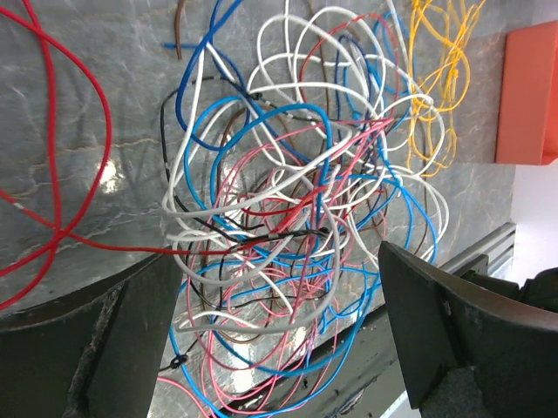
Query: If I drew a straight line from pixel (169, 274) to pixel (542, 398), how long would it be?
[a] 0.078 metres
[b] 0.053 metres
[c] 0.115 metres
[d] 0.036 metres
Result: c
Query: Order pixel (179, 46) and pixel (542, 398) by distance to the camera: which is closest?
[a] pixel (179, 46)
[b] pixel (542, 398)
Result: b
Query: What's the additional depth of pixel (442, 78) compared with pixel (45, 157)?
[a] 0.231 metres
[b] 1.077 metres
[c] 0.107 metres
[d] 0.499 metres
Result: a
